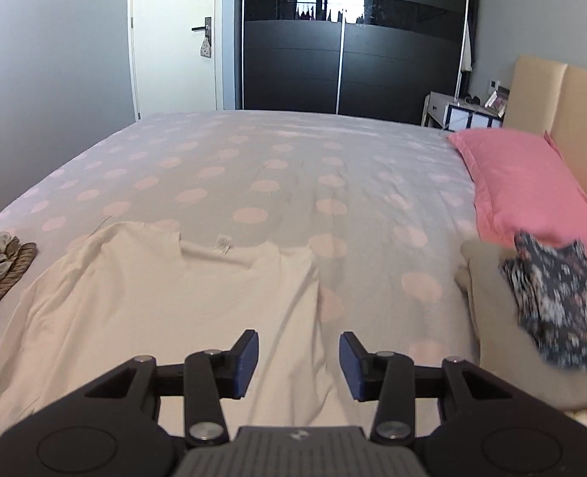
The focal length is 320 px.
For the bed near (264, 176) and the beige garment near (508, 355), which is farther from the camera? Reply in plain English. Of the bed near (264, 176) and the beige garment near (508, 355), the one with the larger depth is the bed.
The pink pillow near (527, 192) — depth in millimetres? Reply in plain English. In this image, the depth of the pink pillow near (527, 192) is roughly 666mm.
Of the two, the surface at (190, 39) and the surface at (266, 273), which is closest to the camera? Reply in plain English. Measured from the camera, the closer of the surface at (190, 39) and the surface at (266, 273) is the surface at (266, 273).
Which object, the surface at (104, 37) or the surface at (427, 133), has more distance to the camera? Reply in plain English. Given the surface at (104, 37) and the surface at (427, 133), the farther one from the lens is the surface at (104, 37).
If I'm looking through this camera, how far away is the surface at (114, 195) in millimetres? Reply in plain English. The surface at (114, 195) appears at a camera distance of 758mm.
